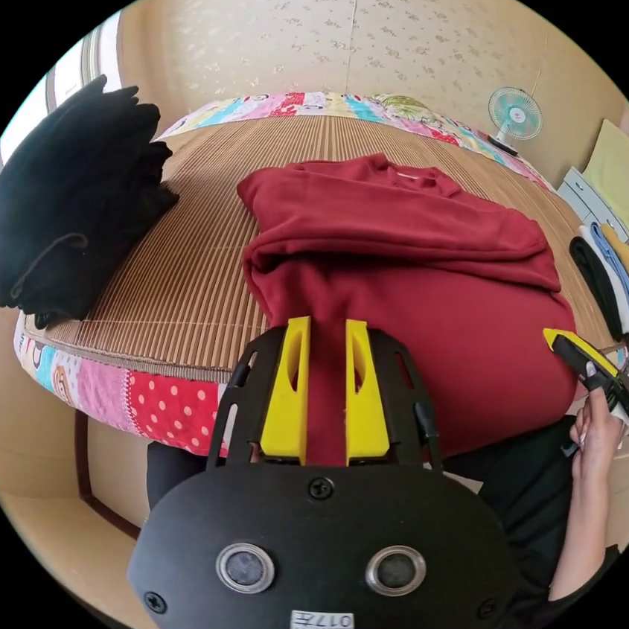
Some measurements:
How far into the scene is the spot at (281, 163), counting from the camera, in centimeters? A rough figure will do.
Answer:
About 31 cm
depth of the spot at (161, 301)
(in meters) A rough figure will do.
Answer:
About 0.18 m
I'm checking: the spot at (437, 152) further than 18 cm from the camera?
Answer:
Yes
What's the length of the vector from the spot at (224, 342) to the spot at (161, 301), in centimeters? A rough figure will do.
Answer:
About 9 cm
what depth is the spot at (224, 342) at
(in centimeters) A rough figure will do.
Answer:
About 16 cm
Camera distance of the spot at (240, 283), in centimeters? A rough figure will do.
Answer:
About 18 cm
